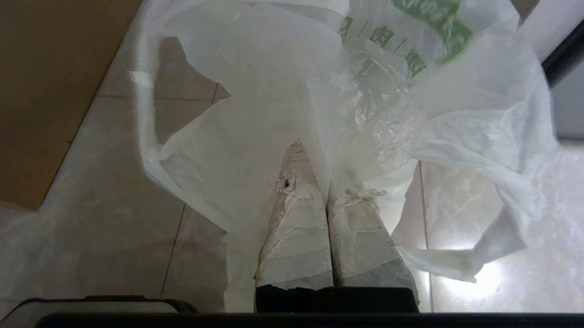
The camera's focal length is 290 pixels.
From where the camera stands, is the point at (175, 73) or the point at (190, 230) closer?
Going with the point at (190, 230).
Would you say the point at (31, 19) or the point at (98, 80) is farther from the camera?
Farther: the point at (98, 80)
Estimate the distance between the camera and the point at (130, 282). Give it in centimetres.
Roughly 69.2 centimeters.
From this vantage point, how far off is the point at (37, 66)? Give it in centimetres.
Estimated at 75.6 centimeters.
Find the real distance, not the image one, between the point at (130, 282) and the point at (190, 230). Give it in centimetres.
My estimate is 17.9 centimeters.
